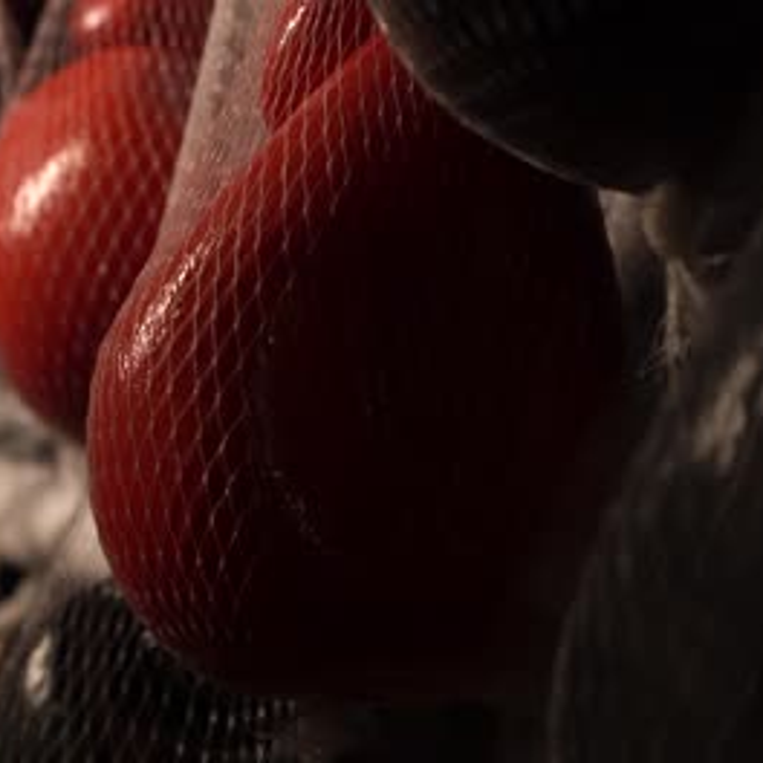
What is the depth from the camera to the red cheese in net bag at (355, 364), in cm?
34.2
